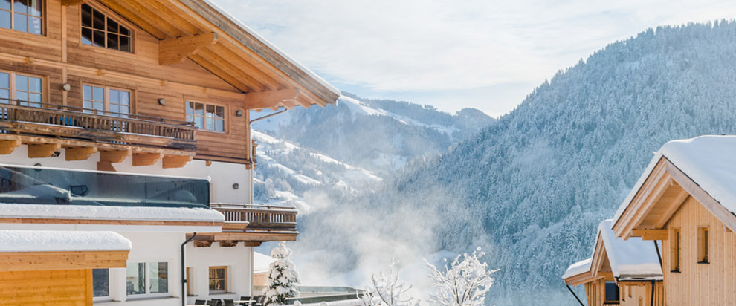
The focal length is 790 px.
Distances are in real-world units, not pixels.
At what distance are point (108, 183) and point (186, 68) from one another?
7.37 m

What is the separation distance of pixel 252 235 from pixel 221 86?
208 inches

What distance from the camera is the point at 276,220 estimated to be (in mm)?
26893

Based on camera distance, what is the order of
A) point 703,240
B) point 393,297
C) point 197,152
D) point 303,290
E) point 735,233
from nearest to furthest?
point 735,233 < point 703,240 < point 393,297 < point 197,152 < point 303,290

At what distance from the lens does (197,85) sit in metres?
26.5

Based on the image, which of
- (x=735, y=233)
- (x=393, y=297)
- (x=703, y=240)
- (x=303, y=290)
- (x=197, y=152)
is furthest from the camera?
(x=303, y=290)

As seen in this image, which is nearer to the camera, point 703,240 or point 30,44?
point 703,240

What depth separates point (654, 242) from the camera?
2291cm

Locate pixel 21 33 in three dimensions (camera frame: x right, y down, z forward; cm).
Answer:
(-975, -334, 2220)

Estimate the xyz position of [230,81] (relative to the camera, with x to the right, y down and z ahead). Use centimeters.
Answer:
(-478, -248, 2745)

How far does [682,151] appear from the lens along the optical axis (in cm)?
1681

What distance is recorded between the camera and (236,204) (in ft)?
87.5

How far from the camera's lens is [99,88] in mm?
24099

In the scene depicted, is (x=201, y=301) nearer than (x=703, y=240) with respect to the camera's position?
No

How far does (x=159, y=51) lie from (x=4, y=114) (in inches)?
243

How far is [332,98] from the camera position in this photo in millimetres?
27721

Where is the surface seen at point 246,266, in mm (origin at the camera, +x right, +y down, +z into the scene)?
(-4368, 4077, 28013)

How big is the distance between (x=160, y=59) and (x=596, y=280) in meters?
18.0

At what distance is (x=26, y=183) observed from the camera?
18391mm

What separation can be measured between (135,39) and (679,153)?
1663 centimetres

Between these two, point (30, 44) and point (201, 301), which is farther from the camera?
point (201, 301)

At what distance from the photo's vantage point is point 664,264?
69.2 ft

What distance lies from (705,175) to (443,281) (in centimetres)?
1550
